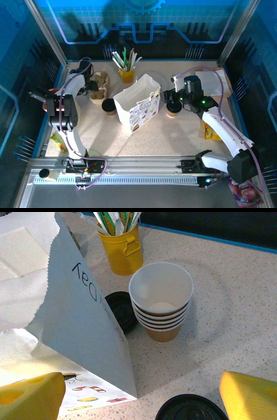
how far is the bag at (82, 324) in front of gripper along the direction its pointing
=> 44 millimetres
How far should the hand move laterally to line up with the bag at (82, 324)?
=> 44 millimetres to the left
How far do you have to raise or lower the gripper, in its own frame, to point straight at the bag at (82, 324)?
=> 11 millimetres up
